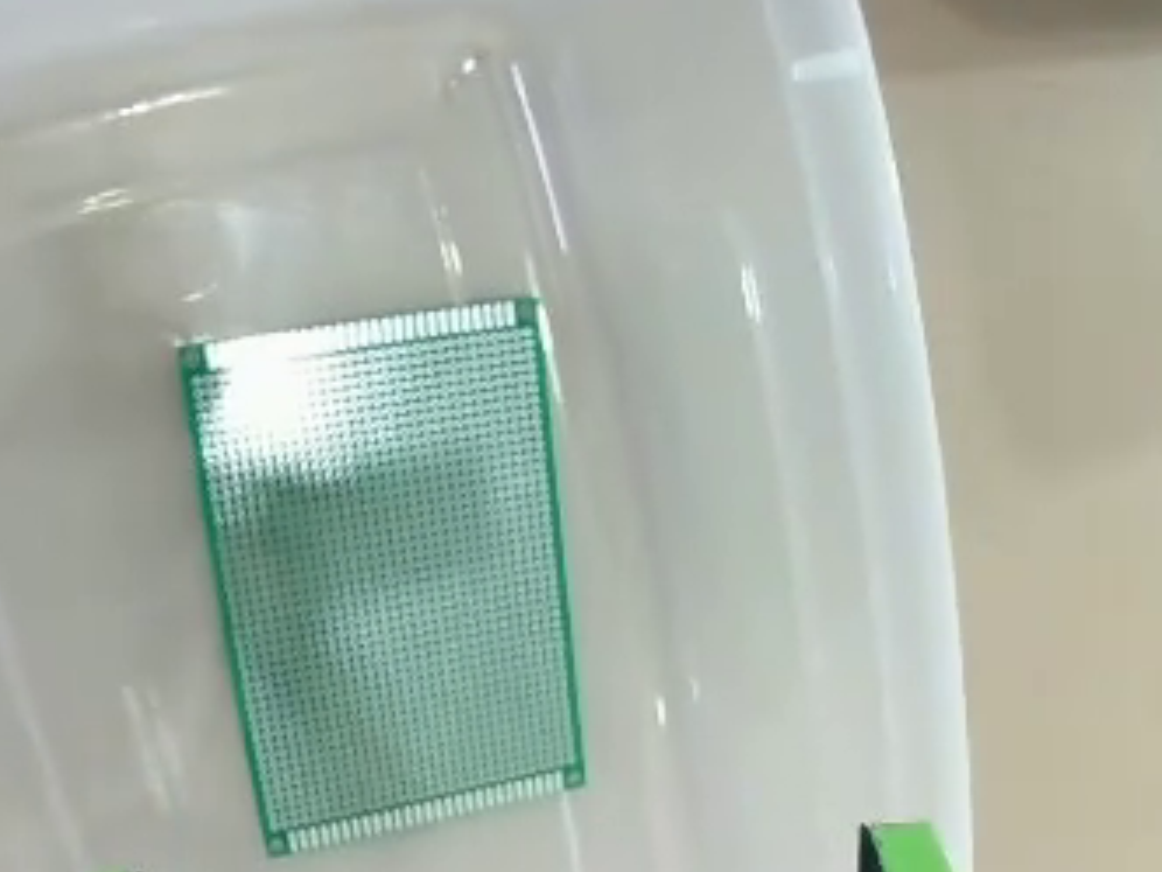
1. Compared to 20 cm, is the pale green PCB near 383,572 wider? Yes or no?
no
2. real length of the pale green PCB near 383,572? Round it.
12 cm
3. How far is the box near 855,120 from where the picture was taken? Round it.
19 cm
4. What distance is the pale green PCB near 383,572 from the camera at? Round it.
29 cm
